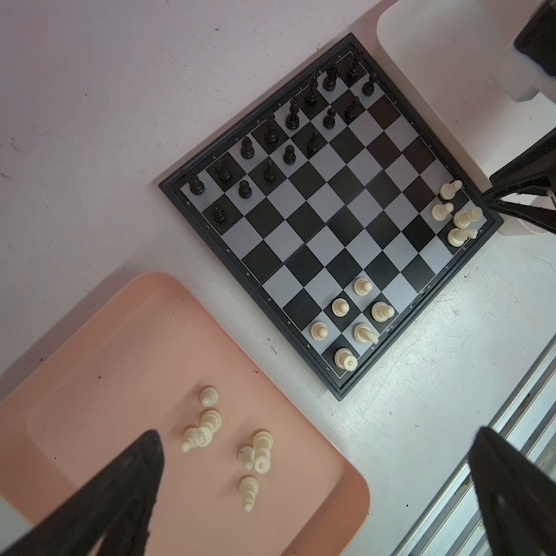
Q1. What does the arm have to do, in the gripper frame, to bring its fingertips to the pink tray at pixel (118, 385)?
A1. Left 6.8in / down 4.7in / forward 5.8in

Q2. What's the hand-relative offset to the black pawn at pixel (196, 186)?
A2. Left 4.1in / up 1.1in / forward 8.9in

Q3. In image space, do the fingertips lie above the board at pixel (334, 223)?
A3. No

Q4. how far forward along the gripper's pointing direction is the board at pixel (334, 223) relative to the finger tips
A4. 9.1in

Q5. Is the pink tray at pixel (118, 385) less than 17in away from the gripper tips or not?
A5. Yes

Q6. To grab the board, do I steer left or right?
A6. Right

